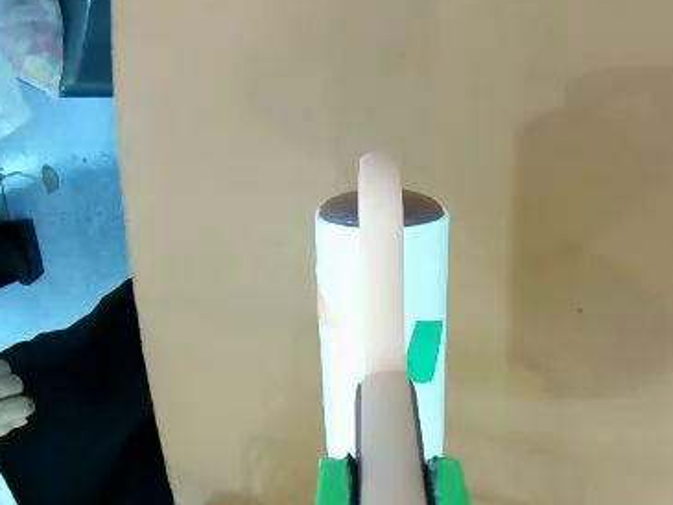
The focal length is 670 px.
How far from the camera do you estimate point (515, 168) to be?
10.56 inches

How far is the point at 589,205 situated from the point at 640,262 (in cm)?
3.1

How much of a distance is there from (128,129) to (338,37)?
0.154 meters

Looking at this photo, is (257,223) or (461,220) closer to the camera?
(461,220)

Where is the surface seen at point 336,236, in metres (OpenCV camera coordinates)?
(0.000, -0.004, 0.175)

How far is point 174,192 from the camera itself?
1.238 feet

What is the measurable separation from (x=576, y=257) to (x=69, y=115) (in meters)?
1.228

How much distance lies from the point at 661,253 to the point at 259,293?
0.210 metres

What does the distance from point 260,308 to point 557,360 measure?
0.163 m

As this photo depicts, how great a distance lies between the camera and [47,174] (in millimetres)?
1346

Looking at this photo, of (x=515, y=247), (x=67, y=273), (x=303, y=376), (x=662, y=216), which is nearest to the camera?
(x=662, y=216)

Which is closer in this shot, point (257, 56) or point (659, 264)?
point (659, 264)

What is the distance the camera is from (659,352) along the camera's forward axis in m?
0.255

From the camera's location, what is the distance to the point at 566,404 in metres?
0.286

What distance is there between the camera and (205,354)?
385 mm

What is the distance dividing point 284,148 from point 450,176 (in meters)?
0.089

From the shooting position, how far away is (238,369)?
0.377 metres

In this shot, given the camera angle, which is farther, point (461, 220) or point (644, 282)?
point (461, 220)

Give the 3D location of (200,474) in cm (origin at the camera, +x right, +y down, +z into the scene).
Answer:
(-9.0, 13.9, 40.7)

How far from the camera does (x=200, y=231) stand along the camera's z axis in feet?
1.224

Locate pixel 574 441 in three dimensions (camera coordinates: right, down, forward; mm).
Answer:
(110, 88, 289)

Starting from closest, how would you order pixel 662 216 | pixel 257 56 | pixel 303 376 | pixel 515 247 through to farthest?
pixel 662 216 < pixel 515 247 < pixel 257 56 < pixel 303 376

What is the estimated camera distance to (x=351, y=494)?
0.125 meters
